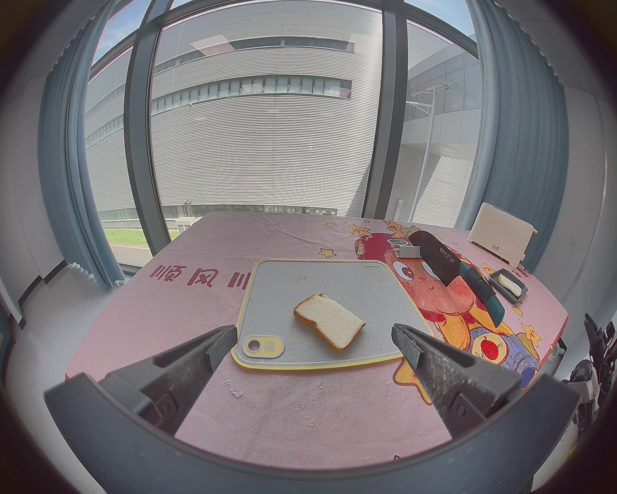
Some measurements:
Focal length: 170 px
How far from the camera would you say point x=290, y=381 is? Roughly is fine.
It's about 144 millimeters away.
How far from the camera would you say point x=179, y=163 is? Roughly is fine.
It's about 800 millimeters away.
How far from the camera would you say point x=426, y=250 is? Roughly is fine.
It's about 343 millimeters away.
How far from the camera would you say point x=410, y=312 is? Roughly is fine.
It's about 224 millimeters away.
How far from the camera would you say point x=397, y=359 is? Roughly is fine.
It's about 164 millimeters away.
